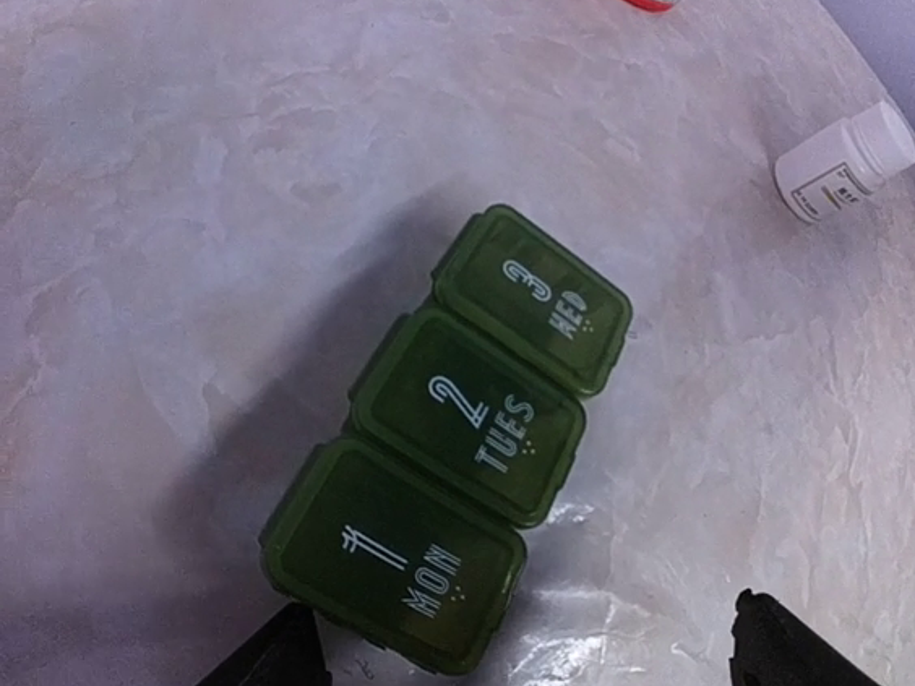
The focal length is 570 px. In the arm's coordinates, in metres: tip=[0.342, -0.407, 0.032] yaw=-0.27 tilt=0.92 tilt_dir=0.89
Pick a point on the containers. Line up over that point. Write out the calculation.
Containers: pixel (456, 437)
Going straight down, the gripper lands at: (477, 621)
Gap right in the picture ~ -0.015 m
Gap up in the picture ~ 0.034 m
Picture right, in the arm's axes = (cos(yaw), sin(yaw)) = (cos(-0.27), sin(-0.27)) = (0.964, -0.267)
Picture up, in the arm's axes = (-sin(yaw), cos(yaw)) = (0.267, 0.964)
Move = gap right * picture right + gap up * picture up = -0.015 * (0.964, -0.267) + 0.034 * (0.267, 0.964) = (-0.005, 0.037) m
New position = tip + move = (0.342, -0.407) + (-0.005, 0.037) = (0.337, -0.370) m
Length of the move = sqrt((-0.005)**2 + 0.037**2) = 0.037 m
Already lined up (within 0.02 m)? 0.037 >= 0.02, so no
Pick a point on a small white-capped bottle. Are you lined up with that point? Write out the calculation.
Small white-capped bottle: pixel (844, 161)
Going straight down, the gripper lands at: (477, 621)
Gap right in the picture ~ 0.139 m
Gap up in the picture ~ 0.150 m
Picture right, in the arm's axes = (cos(yaw), sin(yaw)) = (cos(-0.27), sin(-0.27)) = (0.964, -0.267)
Picture up, in the arm's axes = (-sin(yaw), cos(yaw)) = (0.267, 0.964)
Move = gap right * picture right + gap up * picture up = 0.139 * (0.964, -0.267) + 0.150 * (0.267, 0.964) = (0.174, 0.107) m
New position = tip + move = (0.342, -0.407) + (0.174, 0.107) = (0.516, -0.300) m
Length of the move = sqrt(0.174**2 + 0.107**2) = 0.204 m
Lined up (within 0.02 m)? 0.204 >= 0.02, so no
